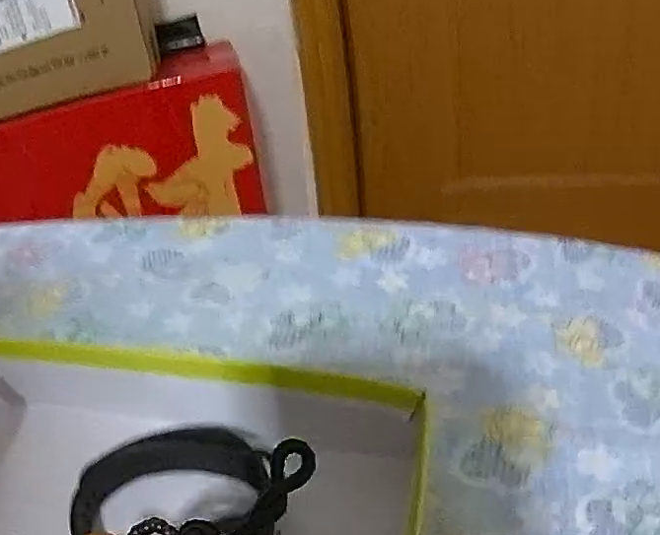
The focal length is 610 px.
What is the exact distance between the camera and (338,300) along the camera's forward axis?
0.266m

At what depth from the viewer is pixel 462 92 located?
0.877 meters

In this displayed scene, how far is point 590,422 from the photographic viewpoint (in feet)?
0.667

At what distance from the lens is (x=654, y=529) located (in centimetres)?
16.5

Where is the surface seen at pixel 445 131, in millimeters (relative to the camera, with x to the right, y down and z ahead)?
(180, -213, 911)

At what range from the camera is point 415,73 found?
0.851m

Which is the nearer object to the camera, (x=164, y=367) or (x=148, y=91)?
(x=164, y=367)

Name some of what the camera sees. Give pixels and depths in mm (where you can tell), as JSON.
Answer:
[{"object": "black band", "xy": [170, 463]}, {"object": "box", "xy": [210, 374], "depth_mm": 192}, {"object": "flowered tablecloth", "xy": [653, 447], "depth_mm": 192}]

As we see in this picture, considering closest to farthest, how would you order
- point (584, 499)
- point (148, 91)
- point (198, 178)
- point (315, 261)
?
point (584, 499)
point (315, 261)
point (148, 91)
point (198, 178)

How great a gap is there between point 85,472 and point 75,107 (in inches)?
23.50

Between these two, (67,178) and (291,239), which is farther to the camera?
(67,178)

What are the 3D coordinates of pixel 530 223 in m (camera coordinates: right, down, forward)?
(0.349, -0.090, 1.026)

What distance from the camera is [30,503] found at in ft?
0.587

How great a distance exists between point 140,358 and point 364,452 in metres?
0.081

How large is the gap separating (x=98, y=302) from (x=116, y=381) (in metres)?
0.086

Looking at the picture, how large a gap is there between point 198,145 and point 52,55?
0.211 m

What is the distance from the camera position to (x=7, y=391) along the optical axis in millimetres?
218

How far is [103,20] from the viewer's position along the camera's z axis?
632mm
